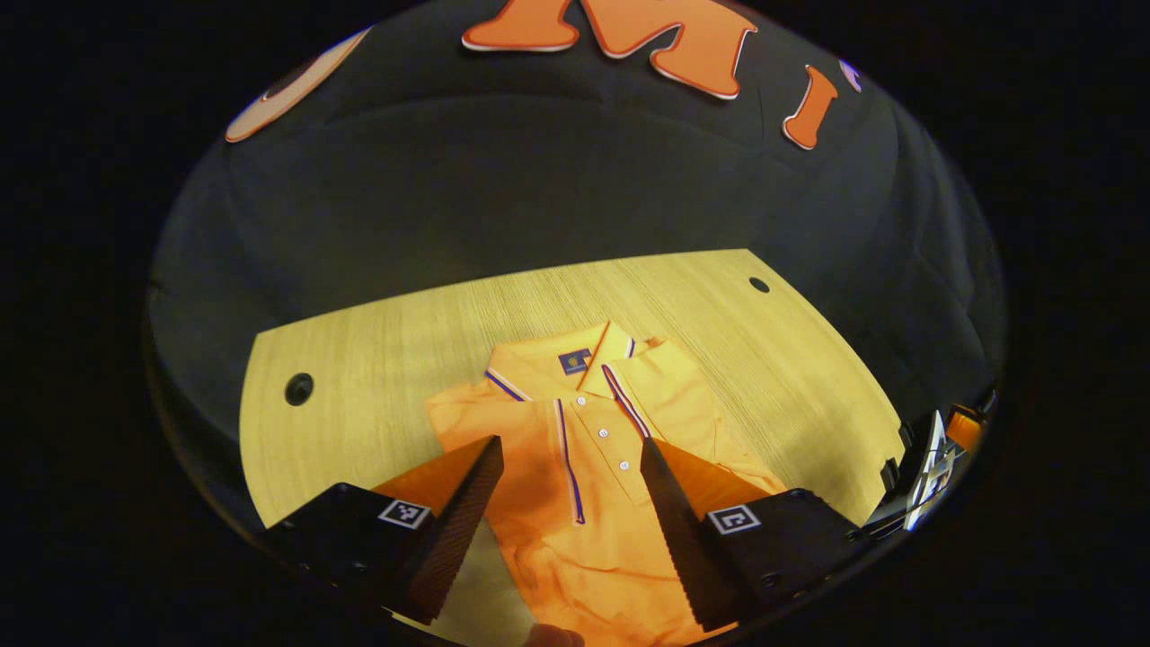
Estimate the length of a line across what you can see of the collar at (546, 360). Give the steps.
True size ≈ 15.6 cm
Endpoints: (488, 362), (621, 359)
Apparent size = √((621 - 488)² + (362 - 359)²) = 133 px
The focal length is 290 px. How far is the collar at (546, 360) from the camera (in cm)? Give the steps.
Distance from the camera = focal length × true size / apparent size = 290 × 15.6 / 133 = 34.0 cm
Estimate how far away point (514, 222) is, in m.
0.371
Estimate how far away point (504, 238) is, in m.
0.390
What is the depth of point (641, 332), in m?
0.392
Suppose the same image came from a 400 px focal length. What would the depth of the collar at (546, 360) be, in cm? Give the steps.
Distance from the camera = focal length × true size / apparent size = 400 × 15.6 / 133 = 46.9 cm
